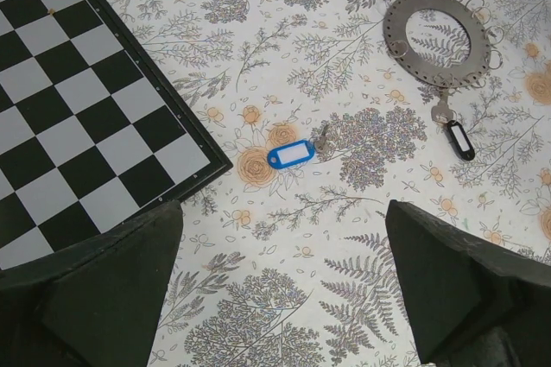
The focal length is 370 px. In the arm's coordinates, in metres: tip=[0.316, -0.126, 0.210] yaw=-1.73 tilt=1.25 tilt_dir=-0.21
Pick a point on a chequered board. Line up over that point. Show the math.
Chequered board: pixel (61, 140)
Going straight down, the gripper lands at: (252, 264)
Error right in the picture ≈ -0.171 m
Error up in the picture ≈ 0.098 m
Picture right, in the arm's axes = (cos(yaw), sin(yaw)) = (cos(-1.73), sin(-1.73)) = (-0.159, -0.987)
Picture up, in the arm's axes = (-sin(yaw), cos(yaw)) = (0.987, -0.159)
Move = error right × picture right + error up × picture up = -0.171 × (-0.159, -0.987) + 0.098 × (0.987, -0.159) = (0.124, 0.153) m
Target = tip + move = (0.316, -0.126) + (0.124, 0.153) = (0.440, 0.027) m
Distance to move = √(0.124² + 0.153²) = 0.197 m
Lined up to begin with (within 0.02 m)? 0.197 ≥ 0.02, so no
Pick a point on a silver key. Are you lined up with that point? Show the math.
Silver key: pixel (443, 114)
Going straight down, the gripper lands at: (252, 264)
Error right in the picture ≈ 0.209 m
Error up in the picture ≈ 0.167 m
Picture right, in the arm's axes = (cos(yaw), sin(yaw)) = (cos(-1.73), sin(-1.73)) = (-0.159, -0.987)
Picture up, in the arm's axes = (-sin(yaw), cos(yaw)) = (0.987, -0.159)
Move = error right × picture right + error up × picture up = 0.209 × (-0.159, -0.987) + 0.167 × (0.987, -0.159) = (0.132, -0.233) m
Target = tip + move = (0.316, -0.126) + (0.132, -0.233) = (0.448, -0.359) m
Distance to move = √(0.132² + (-0.233)²) = 0.268 m
Lined up (within 0.02 m)? 0.268 ≥ 0.02, so no
